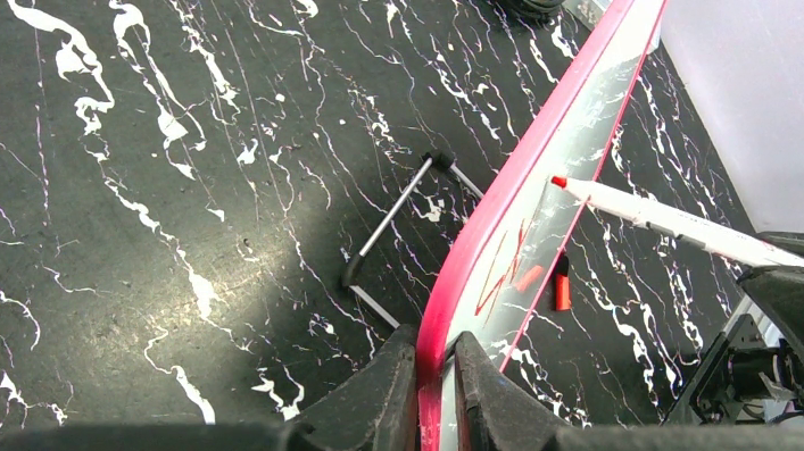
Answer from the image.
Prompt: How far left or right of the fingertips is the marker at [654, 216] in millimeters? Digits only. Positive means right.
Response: 76

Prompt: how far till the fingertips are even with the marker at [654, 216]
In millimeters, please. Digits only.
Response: 44

